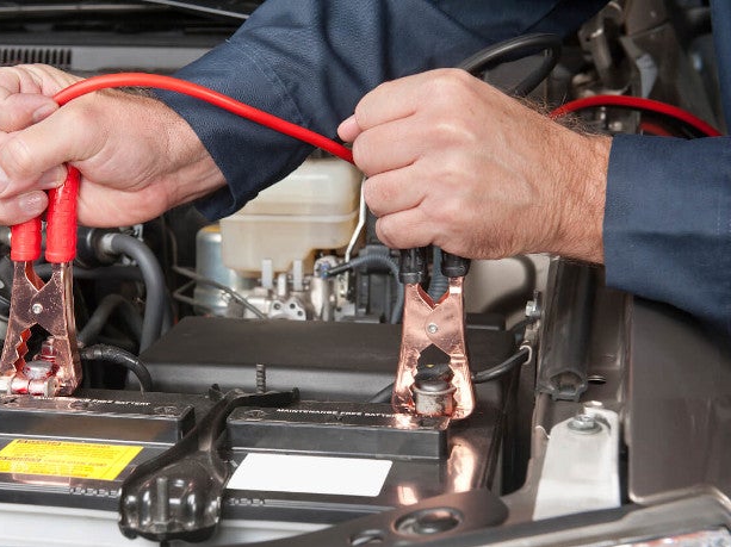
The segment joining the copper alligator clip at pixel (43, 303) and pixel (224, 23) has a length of 34cm.
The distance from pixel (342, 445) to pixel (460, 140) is 15cm.
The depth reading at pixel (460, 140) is 74cm.
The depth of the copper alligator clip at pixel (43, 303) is 76cm.
